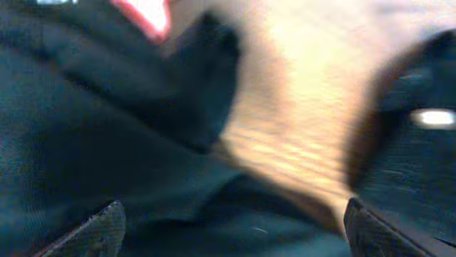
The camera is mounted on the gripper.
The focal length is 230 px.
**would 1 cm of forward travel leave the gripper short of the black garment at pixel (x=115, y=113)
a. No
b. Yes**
b

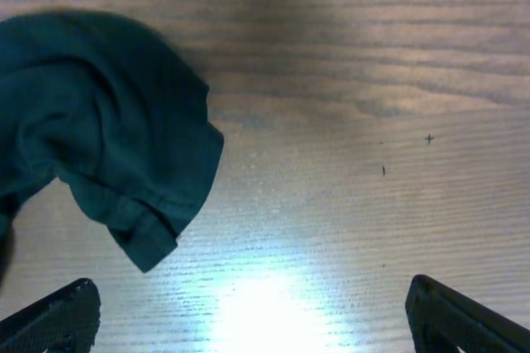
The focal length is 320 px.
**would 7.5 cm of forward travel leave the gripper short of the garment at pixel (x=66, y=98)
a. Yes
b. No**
a

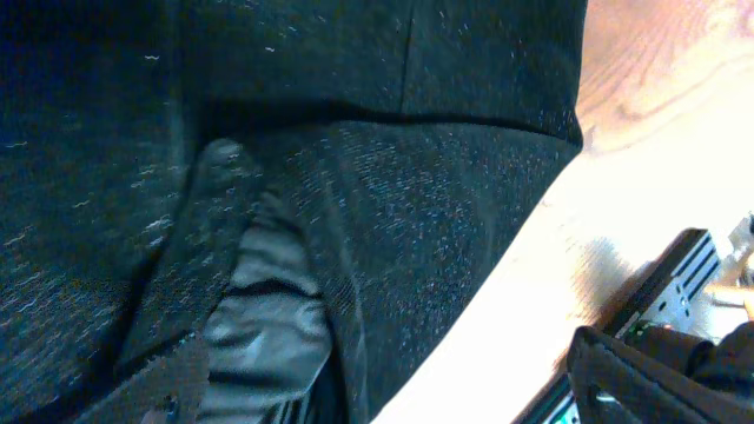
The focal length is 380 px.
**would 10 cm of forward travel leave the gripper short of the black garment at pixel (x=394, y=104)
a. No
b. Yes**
b

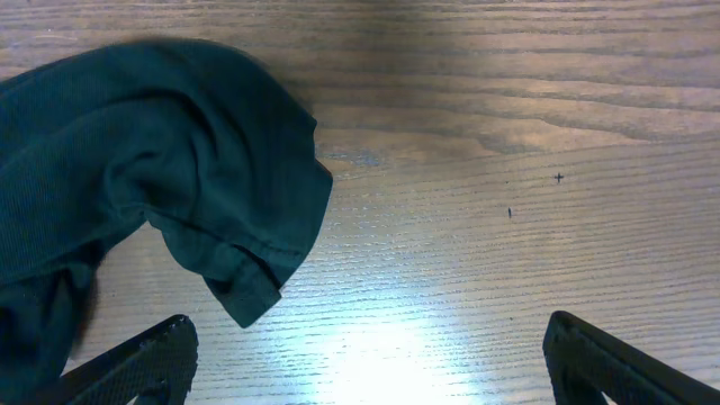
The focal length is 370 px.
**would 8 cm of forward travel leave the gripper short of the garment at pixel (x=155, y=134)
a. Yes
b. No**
a

